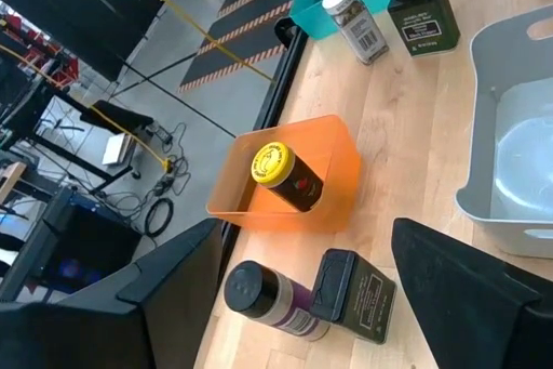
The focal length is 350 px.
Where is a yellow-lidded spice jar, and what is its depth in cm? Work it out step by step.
Pixel: (281, 172)
Opposite edges: (276, 194), (300, 158)
Span in the image = √((300 - 276)² + (194 - 158)²) = 43 px
True span ≈ 4.4 cm
Distance = focal length · true span / span in the image = 350 · 4.4 / 43 = 35.8 cm
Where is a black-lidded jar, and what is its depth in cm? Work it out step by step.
Pixel: (264, 294)
Opposite edges: (268, 324), (289, 279)
Span in the image = √((289 - 268)² + (324 - 279)²) = 50 px
True span ≈ 4.1 cm
Distance = focal length · true span / span in the image = 350 · 4.1 / 50 = 28.7 cm
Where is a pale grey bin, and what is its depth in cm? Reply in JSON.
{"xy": [537, 194], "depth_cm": 29.0}
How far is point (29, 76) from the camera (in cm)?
252.6
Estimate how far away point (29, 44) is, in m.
2.549
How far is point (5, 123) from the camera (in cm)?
235.3
